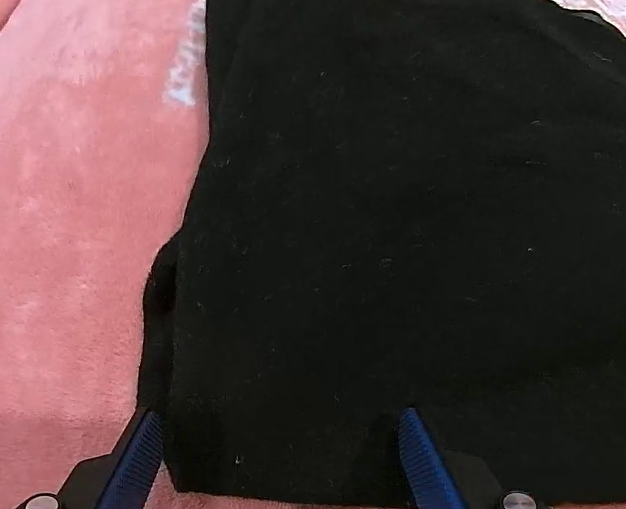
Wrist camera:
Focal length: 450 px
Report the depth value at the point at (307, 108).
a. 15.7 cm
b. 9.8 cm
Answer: a
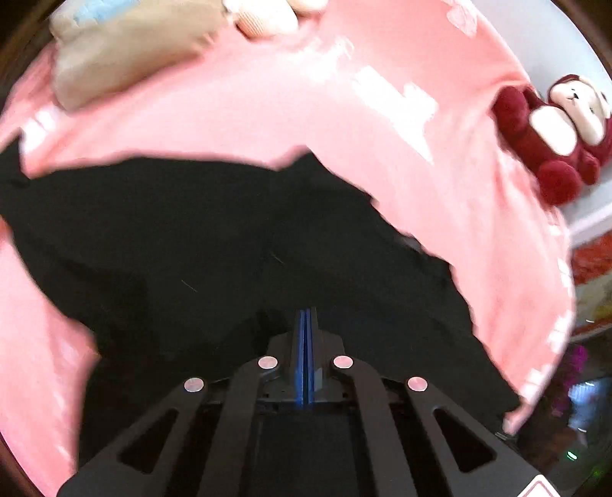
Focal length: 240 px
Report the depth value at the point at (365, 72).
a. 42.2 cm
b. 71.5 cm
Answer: a
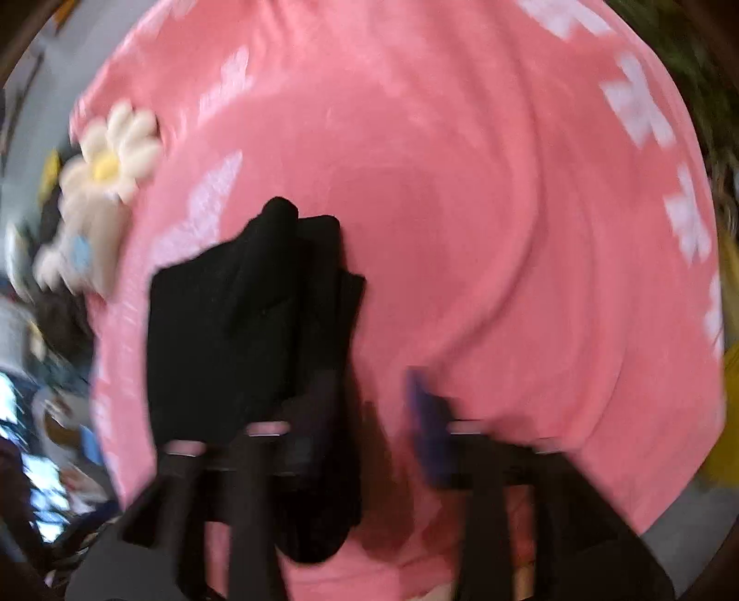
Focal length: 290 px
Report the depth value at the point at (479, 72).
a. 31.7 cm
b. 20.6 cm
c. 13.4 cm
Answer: b
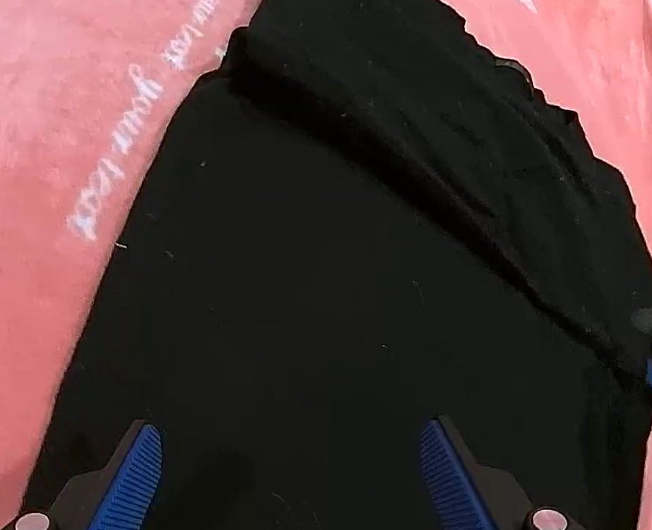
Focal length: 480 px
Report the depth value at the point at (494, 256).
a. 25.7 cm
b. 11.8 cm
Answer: a
